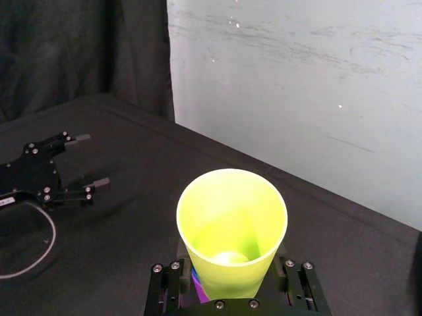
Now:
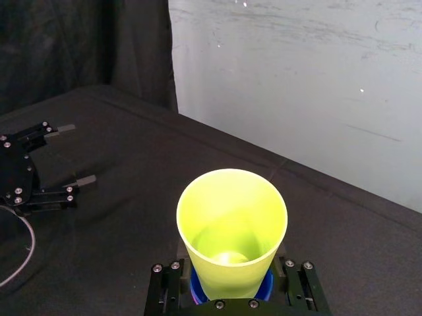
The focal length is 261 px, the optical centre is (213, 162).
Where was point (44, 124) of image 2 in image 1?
[64, 133]
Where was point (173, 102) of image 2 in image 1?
[169, 111]
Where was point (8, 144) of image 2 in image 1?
[36, 150]
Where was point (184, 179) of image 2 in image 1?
[183, 180]
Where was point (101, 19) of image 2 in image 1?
[104, 34]
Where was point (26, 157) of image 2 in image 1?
[51, 161]
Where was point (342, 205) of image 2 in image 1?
[317, 207]
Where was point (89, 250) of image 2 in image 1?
[99, 243]
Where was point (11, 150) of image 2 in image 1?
[38, 155]
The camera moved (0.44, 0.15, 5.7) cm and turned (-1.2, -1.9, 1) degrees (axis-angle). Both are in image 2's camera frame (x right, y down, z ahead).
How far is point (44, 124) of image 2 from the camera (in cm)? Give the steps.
In image 1: (64, 133)
Lens distortion: small
Without the rotation = (64, 133) rotated by (1.2, 1.9, -1) degrees = (74, 131)
Disparity in x = 74 - 44 = 30 px
Pixels from centre = 74 - 213 = -139 px
Depth = (focal length * move right - pixels from centre * move ahead) / disparity = (261 * 0.44 - (-139) * 5.7) / 30 = (114.84 - (-792.3)) / 30 = 907.14 / 30 = 30.2 cm
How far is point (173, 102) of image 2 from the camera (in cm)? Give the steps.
In image 1: (169, 111)
Lens distortion: small
Without the rotation = (169, 111) rotated by (1.2, 1.9, -1) degrees = (177, 106)
Disparity in x = 177 - 173 = 4 px, too small to triangulate
Depth by eye ≈ 80.3 cm
